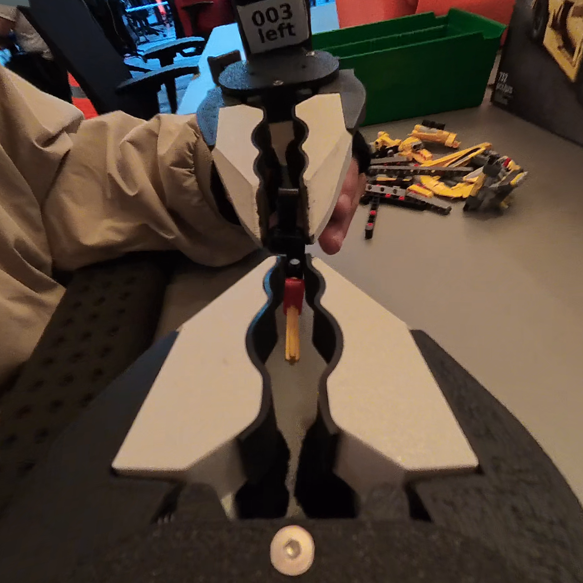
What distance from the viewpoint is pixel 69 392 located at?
265 mm

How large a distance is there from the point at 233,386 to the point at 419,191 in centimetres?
39.0

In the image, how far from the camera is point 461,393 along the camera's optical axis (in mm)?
76

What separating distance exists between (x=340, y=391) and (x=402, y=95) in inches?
23.37

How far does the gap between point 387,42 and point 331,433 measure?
30.92 inches

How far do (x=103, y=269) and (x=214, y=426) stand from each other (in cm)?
35.1

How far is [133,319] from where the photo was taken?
1.025 feet

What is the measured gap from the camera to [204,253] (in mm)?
374

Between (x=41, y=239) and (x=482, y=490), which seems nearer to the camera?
(x=482, y=490)

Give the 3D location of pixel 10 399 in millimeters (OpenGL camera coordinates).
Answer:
(-205, -80, -270)

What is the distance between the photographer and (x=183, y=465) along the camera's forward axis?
0.064 m

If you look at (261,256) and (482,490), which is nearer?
(482,490)

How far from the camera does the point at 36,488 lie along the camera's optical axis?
6.1 centimetres

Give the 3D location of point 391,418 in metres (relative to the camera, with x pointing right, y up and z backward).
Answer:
(0.020, -0.025, -0.071)

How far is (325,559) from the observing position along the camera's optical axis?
4.8cm

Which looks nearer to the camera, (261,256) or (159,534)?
(159,534)

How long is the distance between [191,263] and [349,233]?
0.563 ft

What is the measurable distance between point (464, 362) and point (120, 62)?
1.579 m

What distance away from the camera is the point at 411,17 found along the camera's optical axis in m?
0.649

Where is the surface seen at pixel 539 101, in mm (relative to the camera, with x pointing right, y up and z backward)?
(326, 248, -479)

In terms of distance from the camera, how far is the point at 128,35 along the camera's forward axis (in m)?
3.485
